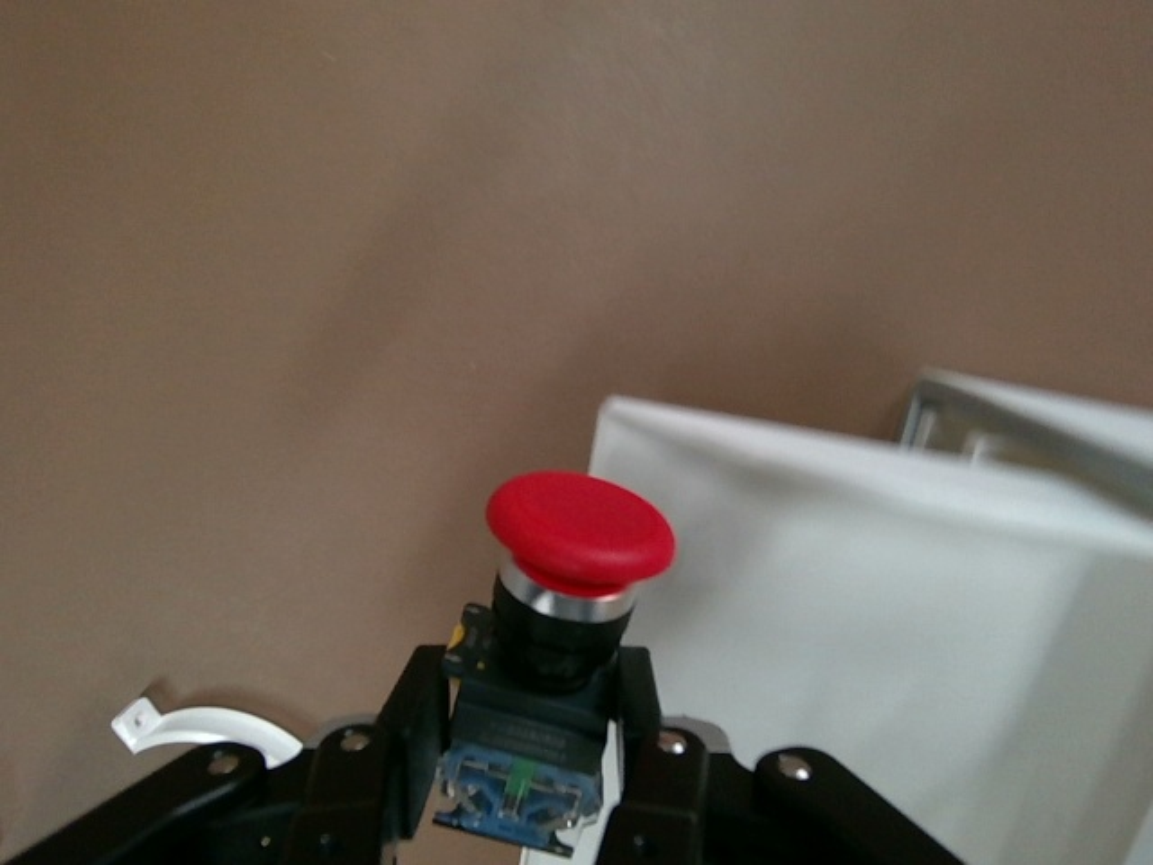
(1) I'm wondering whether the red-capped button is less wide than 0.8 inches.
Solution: no
